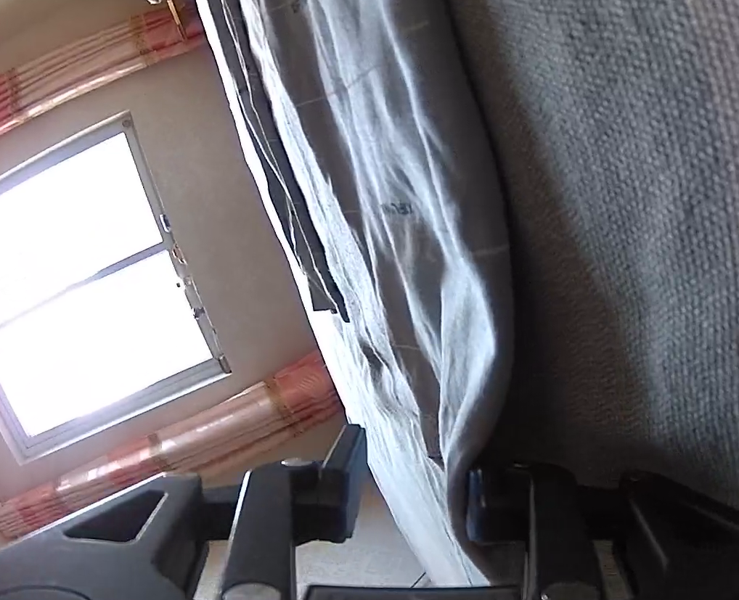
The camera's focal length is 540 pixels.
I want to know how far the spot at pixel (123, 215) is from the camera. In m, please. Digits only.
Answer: 2.542
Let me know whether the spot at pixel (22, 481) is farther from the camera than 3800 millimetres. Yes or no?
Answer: No.
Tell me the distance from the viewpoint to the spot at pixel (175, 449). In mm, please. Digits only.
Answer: 2495
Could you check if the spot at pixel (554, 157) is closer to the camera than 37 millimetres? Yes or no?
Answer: No.
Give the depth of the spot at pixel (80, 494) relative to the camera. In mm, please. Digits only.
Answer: 2439
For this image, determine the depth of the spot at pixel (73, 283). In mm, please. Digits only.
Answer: 2546
